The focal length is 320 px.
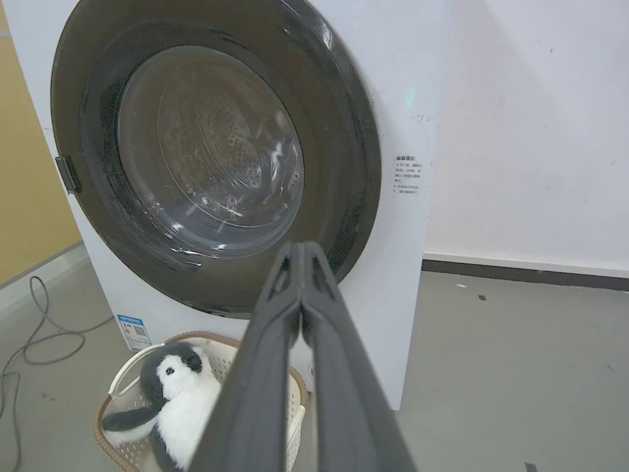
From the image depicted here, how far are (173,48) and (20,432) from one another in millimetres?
786

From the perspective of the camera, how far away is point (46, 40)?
0.421 metres

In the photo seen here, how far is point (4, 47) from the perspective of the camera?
33.03 inches

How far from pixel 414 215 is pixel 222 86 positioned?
12.02 inches

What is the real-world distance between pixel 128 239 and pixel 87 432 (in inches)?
16.20

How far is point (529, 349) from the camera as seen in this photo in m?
0.766

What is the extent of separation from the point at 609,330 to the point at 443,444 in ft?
1.831

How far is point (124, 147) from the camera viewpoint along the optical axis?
0.491 m

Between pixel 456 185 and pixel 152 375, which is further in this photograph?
pixel 456 185

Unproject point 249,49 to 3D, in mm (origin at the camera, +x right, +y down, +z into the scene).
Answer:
(-75, -217, 365)

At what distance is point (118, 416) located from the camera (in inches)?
18.71

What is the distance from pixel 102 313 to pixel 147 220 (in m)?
0.578

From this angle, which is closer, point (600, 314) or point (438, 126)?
point (438, 126)

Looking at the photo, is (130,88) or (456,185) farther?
(456,185)

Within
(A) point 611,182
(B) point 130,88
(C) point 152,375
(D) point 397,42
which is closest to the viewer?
(D) point 397,42

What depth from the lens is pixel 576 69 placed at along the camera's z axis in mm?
717

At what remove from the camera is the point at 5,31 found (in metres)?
0.830

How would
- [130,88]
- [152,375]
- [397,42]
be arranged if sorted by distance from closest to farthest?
[397,42], [130,88], [152,375]

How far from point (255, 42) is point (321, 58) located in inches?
3.32

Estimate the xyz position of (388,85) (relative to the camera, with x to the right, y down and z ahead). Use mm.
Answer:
(81, -165, 356)

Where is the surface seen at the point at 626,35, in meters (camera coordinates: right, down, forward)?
(0.660, -0.424, 0.669)

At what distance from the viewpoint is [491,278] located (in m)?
1.008

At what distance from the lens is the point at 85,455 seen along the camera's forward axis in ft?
1.817
